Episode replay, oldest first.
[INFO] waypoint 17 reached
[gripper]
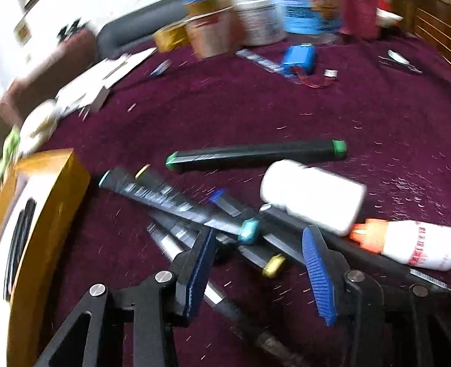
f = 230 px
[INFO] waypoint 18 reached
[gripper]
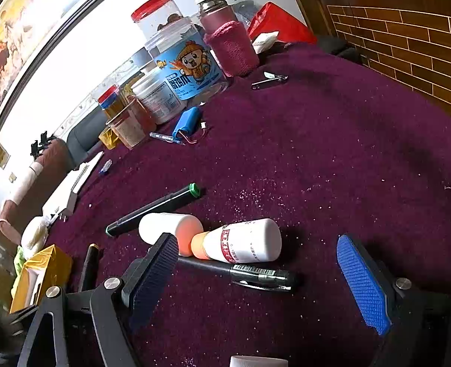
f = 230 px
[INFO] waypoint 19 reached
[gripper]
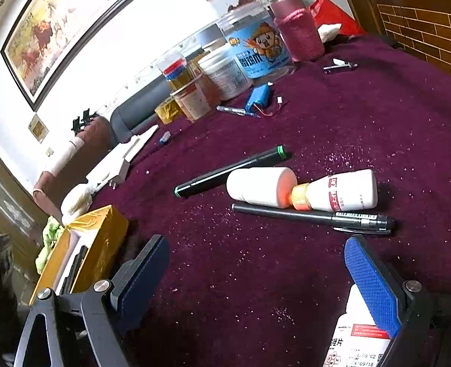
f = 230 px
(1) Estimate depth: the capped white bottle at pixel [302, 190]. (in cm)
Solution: 16.4 centimetres
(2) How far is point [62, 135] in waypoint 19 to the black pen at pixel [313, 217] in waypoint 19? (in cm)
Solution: 266.2 centimetres
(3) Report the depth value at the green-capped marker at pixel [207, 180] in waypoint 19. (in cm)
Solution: 26.9 centimetres
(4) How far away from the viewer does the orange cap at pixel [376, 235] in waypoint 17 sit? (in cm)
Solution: 10.5 centimetres
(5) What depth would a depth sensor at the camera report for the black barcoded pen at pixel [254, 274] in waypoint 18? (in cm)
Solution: 13.3 centimetres
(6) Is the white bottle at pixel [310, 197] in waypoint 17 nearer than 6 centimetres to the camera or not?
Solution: no
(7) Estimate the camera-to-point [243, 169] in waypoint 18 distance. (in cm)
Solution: 22.4 centimetres
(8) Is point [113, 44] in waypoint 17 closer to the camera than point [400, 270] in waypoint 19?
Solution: no
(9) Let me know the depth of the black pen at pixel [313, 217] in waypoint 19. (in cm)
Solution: 15.5 centimetres
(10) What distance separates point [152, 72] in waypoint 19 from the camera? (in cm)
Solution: 163.4 centimetres
